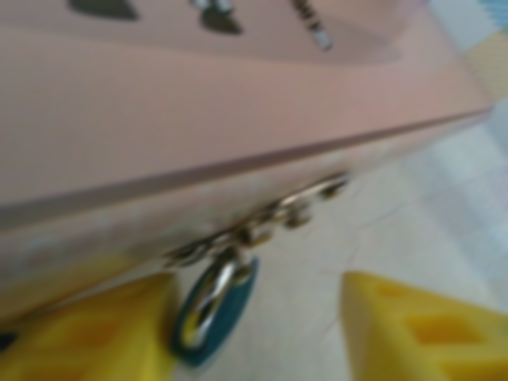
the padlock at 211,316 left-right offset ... Left 0.010 meters
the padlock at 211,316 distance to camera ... 0.076 meters
